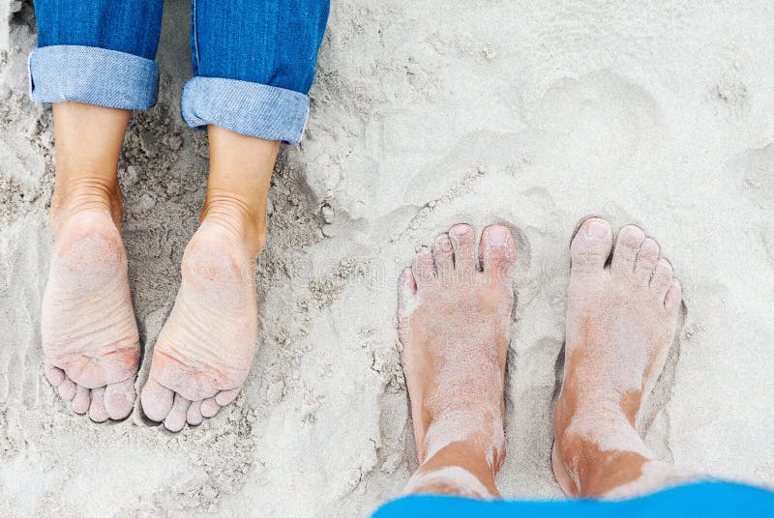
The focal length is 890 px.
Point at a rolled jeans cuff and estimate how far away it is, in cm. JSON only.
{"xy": [93, 76], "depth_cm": 92.1}
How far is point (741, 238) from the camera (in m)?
1.05
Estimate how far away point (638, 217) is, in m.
1.06
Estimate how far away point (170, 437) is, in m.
1.05
